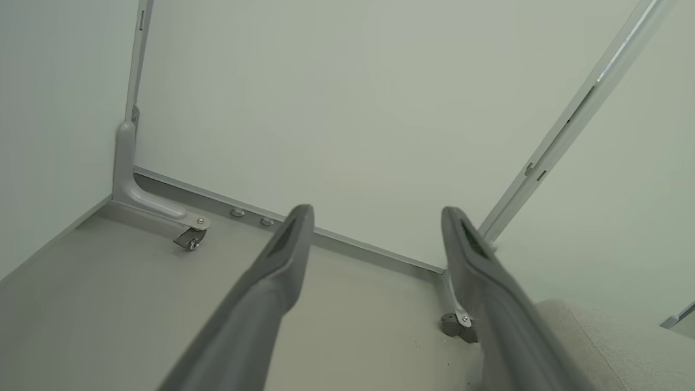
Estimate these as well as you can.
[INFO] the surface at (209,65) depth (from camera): 0.710 metres.
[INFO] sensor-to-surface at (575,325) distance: 0.570 metres.
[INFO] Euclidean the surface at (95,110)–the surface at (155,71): 0.206 metres.
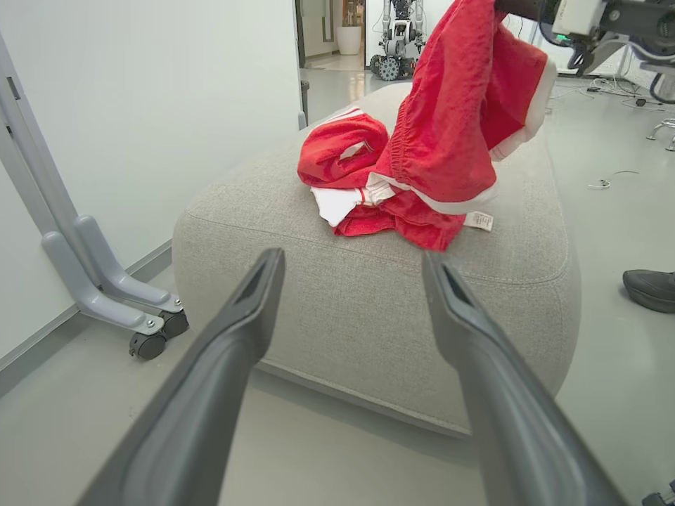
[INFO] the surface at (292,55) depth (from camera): 1.257 metres.
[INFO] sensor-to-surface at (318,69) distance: 4.126 metres.
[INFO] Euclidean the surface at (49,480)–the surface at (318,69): 4.464 metres.
